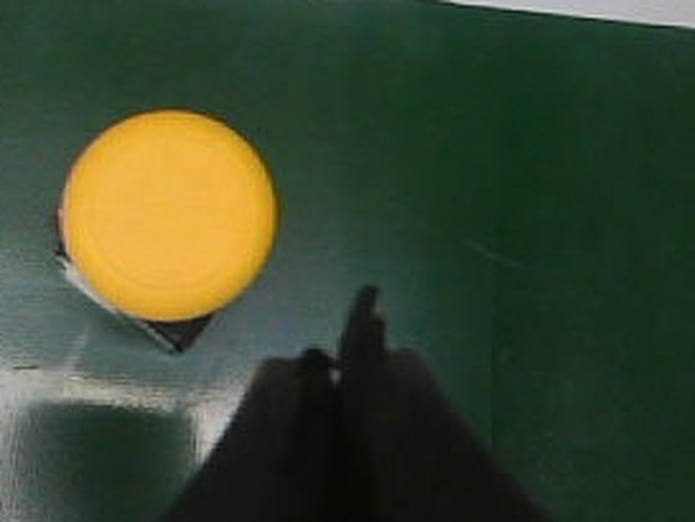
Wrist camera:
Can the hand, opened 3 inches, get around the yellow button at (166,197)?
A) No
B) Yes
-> B
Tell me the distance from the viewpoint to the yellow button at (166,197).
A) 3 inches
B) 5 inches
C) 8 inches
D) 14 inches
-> C
